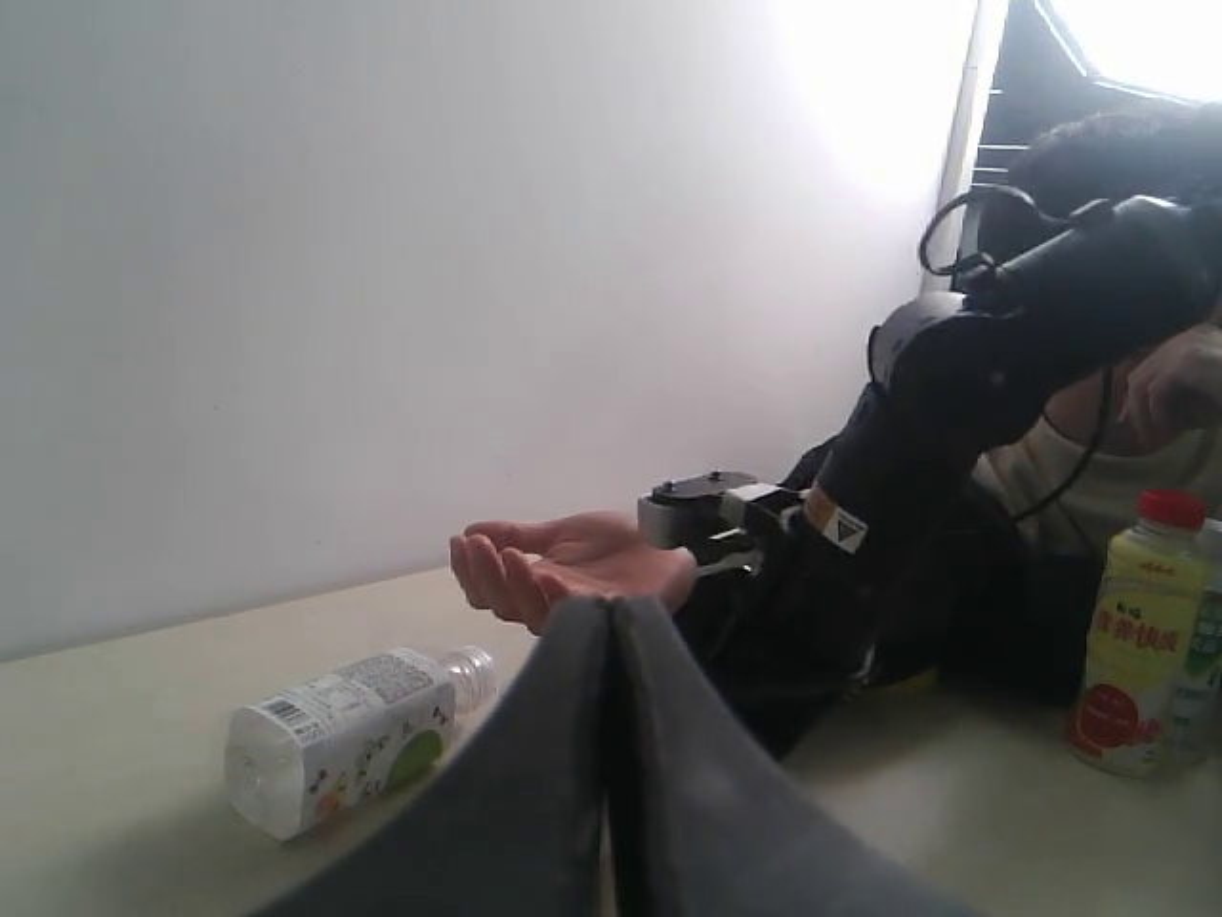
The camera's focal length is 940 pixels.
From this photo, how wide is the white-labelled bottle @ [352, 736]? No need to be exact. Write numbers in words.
seven centimetres
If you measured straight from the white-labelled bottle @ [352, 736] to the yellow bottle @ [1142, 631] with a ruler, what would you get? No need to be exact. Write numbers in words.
fifty centimetres
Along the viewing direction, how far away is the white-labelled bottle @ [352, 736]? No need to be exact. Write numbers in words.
fifty centimetres
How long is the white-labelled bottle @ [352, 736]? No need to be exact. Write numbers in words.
seventeen centimetres
